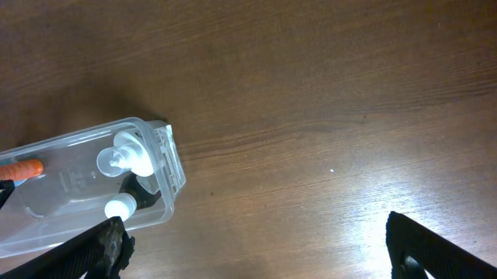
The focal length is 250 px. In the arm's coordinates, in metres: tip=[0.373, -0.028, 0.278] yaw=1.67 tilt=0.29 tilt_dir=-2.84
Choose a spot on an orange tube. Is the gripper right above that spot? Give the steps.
Orange tube: pixel (19, 170)
Spot straight below the gripper: (259, 134)
Gap right in the picture ≈ -0.355 m
Gap up in the picture ≈ -0.054 m
Picture right, in the arm's axes = (cos(yaw), sin(yaw)) = (cos(1.67), sin(1.67)) = (-0.099, 0.995)
Picture up, in the arm's axes = (-sin(yaw), cos(yaw)) = (-0.995, -0.099)
Move = gap right · picture right + gap up · picture up = -0.355 · (-0.099, 0.995) + (-0.054) · (-0.995, -0.099) = (0.089, -0.348) m
Goal = tip + move = (0.373, -0.028) + (0.089, -0.348) = (0.462, -0.376) m
Length of the move = √(0.089² + (-0.348)²) = 0.359 m
Lined up (within 0.02 m)? 0.359 ≥ 0.02, so no
